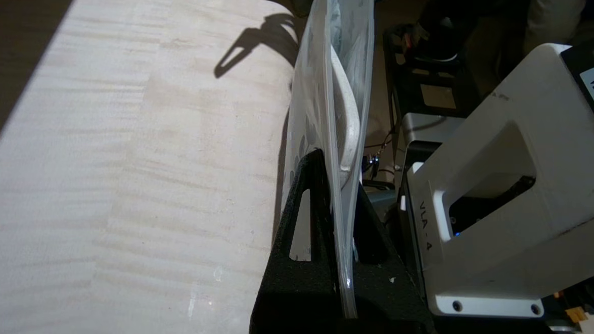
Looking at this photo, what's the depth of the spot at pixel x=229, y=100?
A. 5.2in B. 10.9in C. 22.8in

B. 10.9in

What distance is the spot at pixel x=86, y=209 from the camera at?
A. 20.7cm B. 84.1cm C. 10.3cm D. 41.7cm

A. 20.7cm

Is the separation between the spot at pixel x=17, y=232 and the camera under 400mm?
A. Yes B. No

A. Yes

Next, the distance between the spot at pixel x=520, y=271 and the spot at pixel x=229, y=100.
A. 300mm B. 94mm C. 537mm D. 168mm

A. 300mm

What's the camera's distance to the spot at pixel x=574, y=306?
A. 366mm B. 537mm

A. 366mm

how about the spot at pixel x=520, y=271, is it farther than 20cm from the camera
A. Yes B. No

A. Yes

